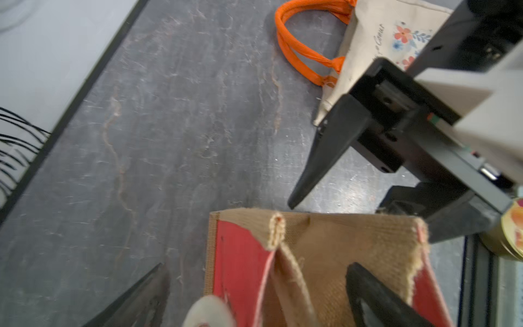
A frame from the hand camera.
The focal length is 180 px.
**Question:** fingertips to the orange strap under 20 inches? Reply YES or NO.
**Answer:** YES

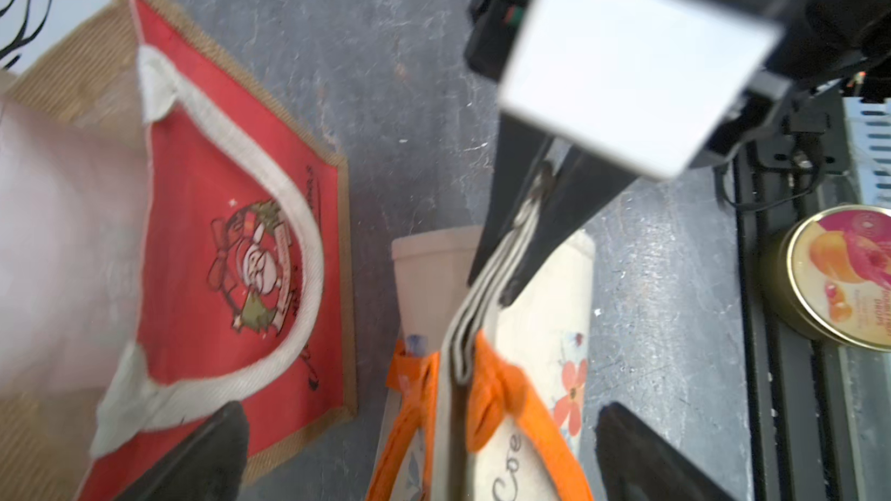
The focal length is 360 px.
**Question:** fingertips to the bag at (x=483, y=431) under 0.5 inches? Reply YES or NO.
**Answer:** NO

